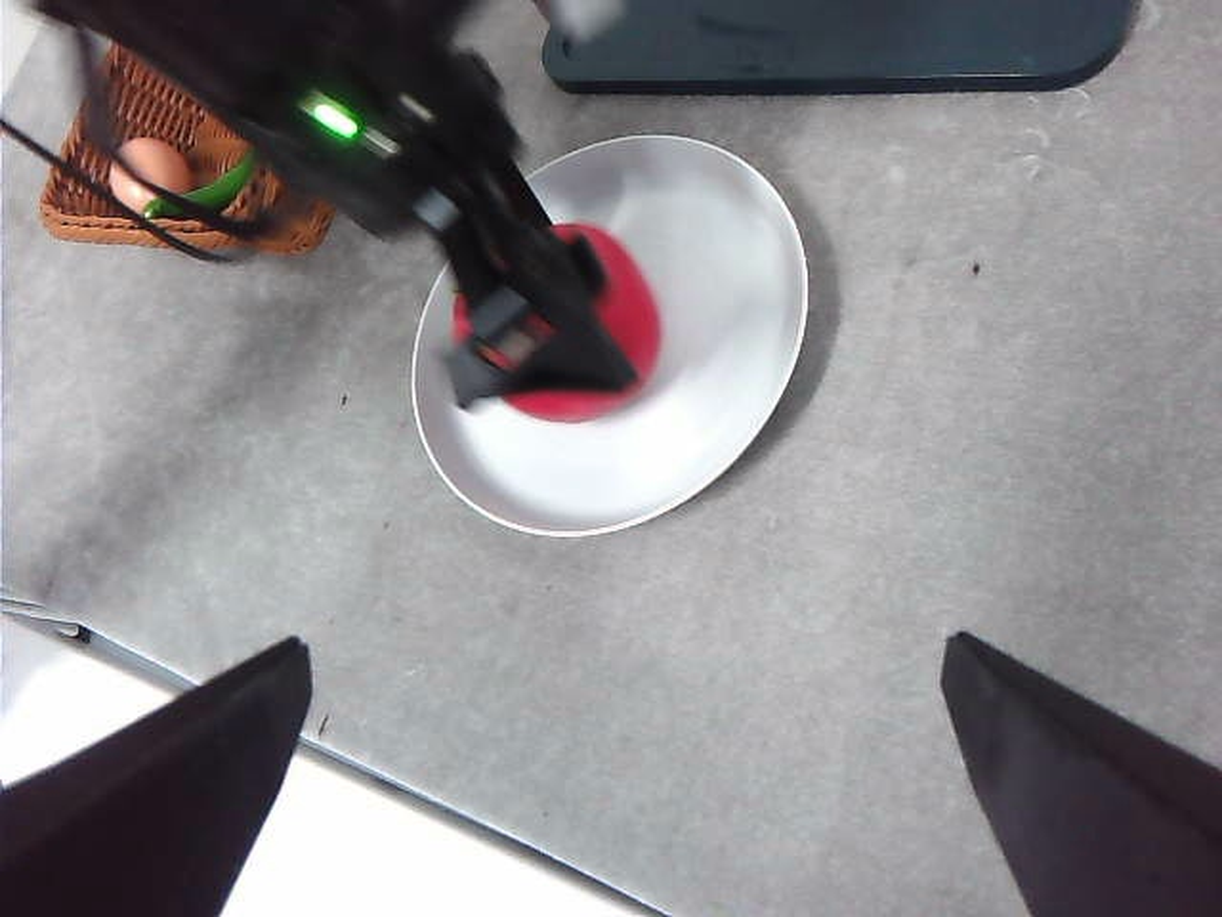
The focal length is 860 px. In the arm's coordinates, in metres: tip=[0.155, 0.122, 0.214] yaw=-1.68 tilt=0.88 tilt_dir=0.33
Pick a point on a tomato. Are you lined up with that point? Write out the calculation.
Tomato: pixel (621, 316)
Going straight down, the gripper lands at: (899, 756)
Gap right in the image ≈ -0.078 m
Gap up in the image ≈ 0.162 m
Image right, in the arm's axes = (cos(yaw), sin(yaw)) = (cos(-1.68), sin(-1.68)) = (-0.109, -0.994)
Image up, in the arm's axes = (-sin(yaw), cos(yaw)) = (0.994, -0.109)
Move = gap right × image right + gap up × image up = -0.078 × (-0.109, -0.994) + 0.162 × (0.994, -0.109) = (0.170, 0.060) m
Goal = tip + move = (0.155, 0.122) + (0.170, 0.060) = (0.325, 0.182) m
Distance to move = √(0.170² + 0.060²) = 0.180 m
Lined up (within 0.02 m)? 0.180 ≥ 0.02, so no
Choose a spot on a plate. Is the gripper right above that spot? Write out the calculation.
Plate: pixel (726, 251)
Going straight down, the gripper lands at: (899, 756)
Gap right in the image ≈ -0.044 m
Gap up in the image ≈ 0.203 m
Image right, in the arm's axes = (cos(yaw), sin(yaw)) = (cos(-1.68), sin(-1.68)) = (-0.109, -0.994)
Image up, in the arm's axes = (-sin(yaw), cos(yaw)) = (0.994, -0.109)
Move = gap right × image right + gap up × image up = -0.044 × (-0.109, -0.994) + 0.203 × (0.994, -0.109) = (0.207, 0.022) m
Goal = tip + move = (0.155, 0.122) + (0.207, 0.022) = (0.362, 0.144) m
Distance to move = √(0.207² + 0.022²) = 0.208 m
Lined up (within 0.02 m)? 0.208 ≥ 0.02, so no
